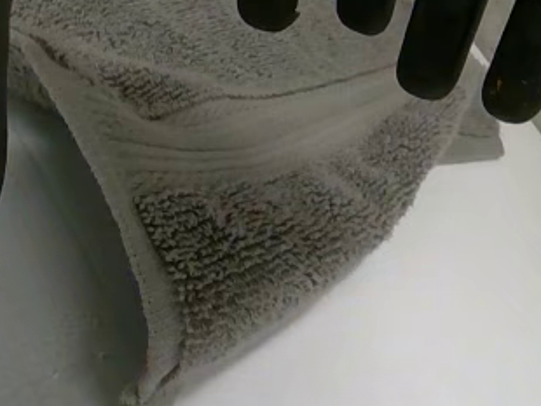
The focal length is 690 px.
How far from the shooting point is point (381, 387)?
23.7 centimetres

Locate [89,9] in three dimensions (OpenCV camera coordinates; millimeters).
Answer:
(-60, -65, 229)

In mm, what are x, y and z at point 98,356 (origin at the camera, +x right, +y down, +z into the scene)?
(-41, 37, 166)

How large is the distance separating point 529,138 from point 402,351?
387mm

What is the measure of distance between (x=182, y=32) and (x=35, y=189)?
0.338 ft

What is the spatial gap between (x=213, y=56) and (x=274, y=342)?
11.2cm

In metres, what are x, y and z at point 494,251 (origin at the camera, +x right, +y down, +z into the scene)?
(0.122, 0.027, 0.376)

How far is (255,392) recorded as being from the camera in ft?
0.64

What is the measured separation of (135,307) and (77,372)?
0.084 feet

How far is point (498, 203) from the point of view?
17.01 inches

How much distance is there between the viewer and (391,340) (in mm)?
257

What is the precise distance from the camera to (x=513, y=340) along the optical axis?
0.33m

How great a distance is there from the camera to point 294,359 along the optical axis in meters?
0.21

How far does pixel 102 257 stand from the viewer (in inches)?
7.14

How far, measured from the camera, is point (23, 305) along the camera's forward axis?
6.28 inches

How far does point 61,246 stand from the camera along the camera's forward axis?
0.17m
